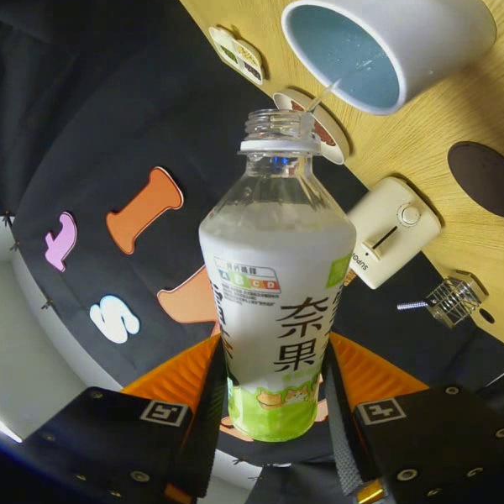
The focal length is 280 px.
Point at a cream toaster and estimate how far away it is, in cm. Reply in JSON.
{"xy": [391, 228], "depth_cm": 33.6}
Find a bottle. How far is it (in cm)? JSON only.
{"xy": [277, 280], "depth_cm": 8.1}
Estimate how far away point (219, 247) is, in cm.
8.2
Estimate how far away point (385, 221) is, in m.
0.34
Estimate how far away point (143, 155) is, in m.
0.69
